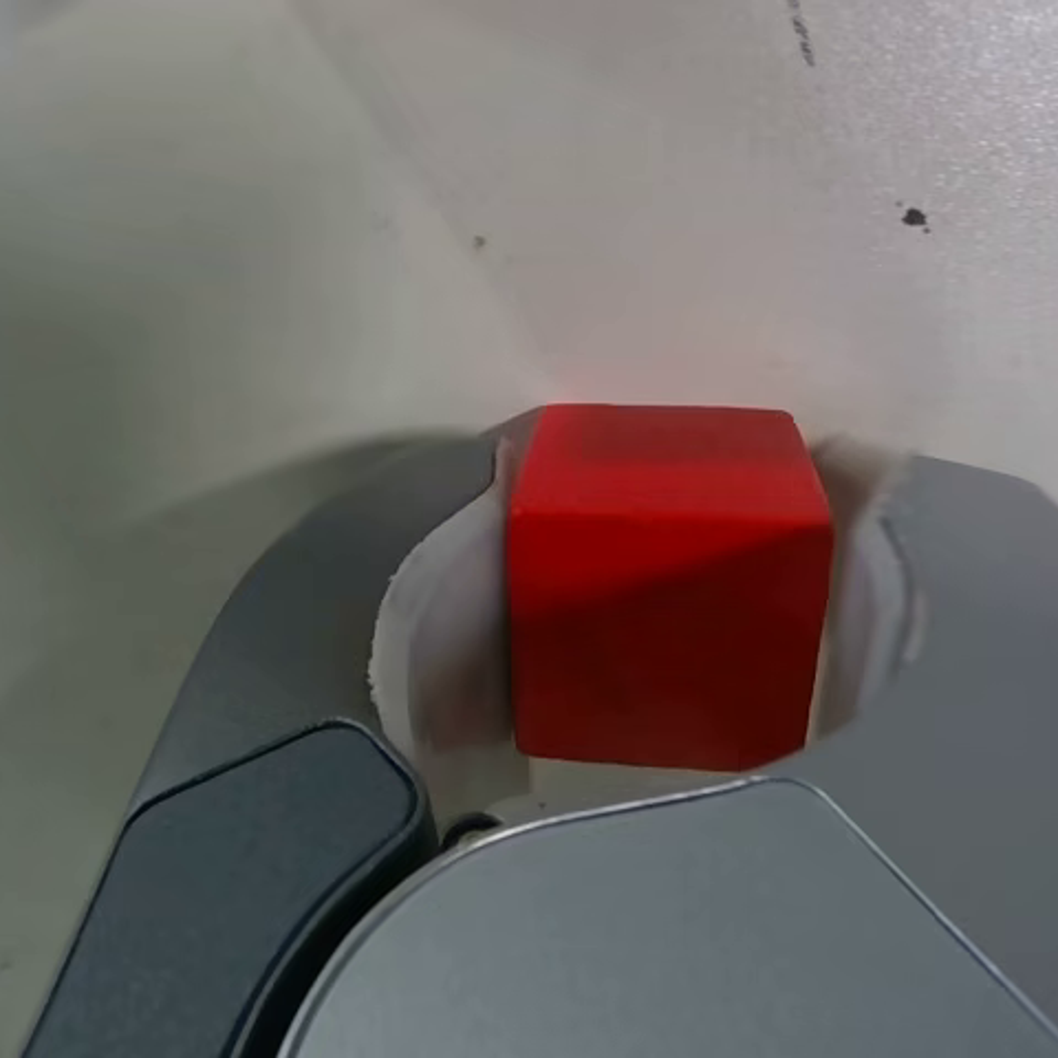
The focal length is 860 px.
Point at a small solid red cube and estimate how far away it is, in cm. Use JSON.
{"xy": [671, 534], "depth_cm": 10.3}
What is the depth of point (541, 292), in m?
0.133
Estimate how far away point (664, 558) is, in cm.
10.4
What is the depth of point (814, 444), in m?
0.137
